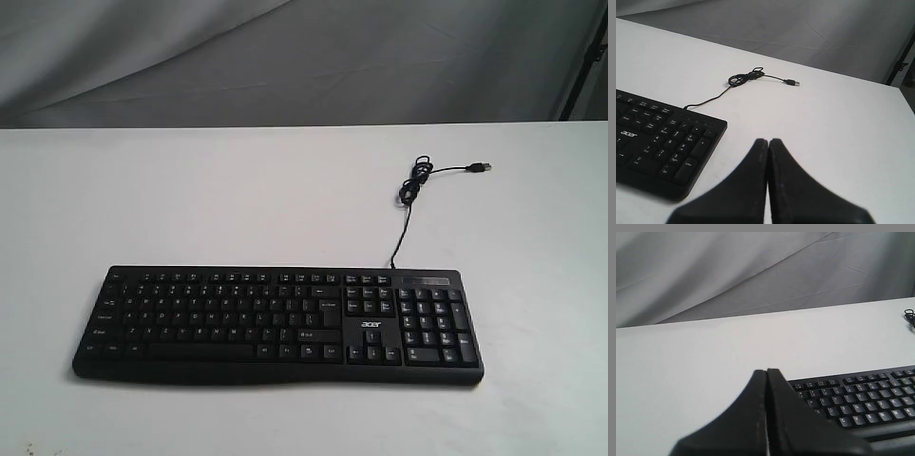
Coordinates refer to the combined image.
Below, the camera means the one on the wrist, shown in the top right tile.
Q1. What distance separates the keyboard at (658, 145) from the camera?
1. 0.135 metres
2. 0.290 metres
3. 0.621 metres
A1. 2

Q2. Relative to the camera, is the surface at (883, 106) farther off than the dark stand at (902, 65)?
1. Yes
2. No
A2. 2

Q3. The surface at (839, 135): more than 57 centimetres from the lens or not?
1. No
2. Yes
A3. 1

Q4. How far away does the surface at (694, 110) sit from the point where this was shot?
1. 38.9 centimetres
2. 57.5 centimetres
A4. 1

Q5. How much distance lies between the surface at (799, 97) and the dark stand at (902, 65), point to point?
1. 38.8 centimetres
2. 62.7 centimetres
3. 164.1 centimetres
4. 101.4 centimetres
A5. 2

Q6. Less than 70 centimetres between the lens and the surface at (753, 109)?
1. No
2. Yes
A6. 2

